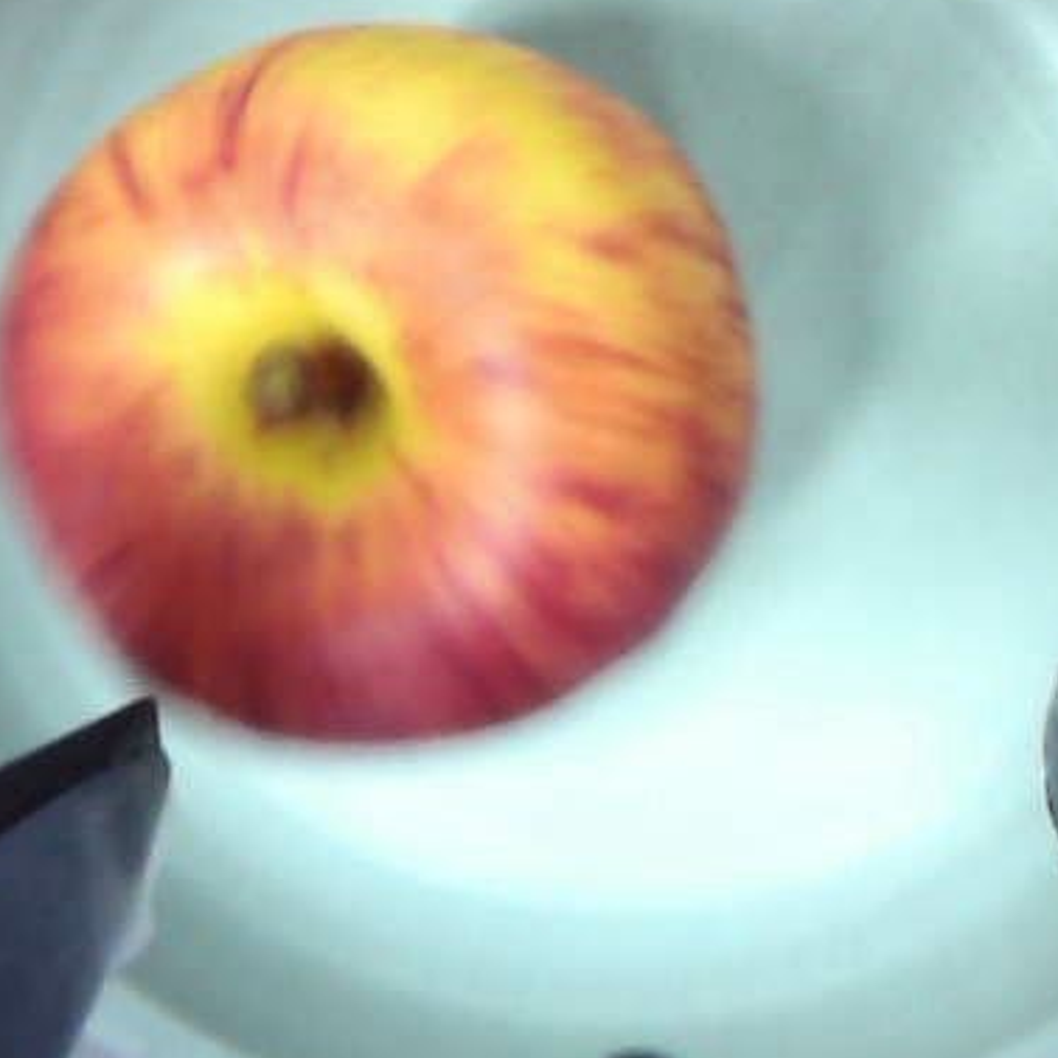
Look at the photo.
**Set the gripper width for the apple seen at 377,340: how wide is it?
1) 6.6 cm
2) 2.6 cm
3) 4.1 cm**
1

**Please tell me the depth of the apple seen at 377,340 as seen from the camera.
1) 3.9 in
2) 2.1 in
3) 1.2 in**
1

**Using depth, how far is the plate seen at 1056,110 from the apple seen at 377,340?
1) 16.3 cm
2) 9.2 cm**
2

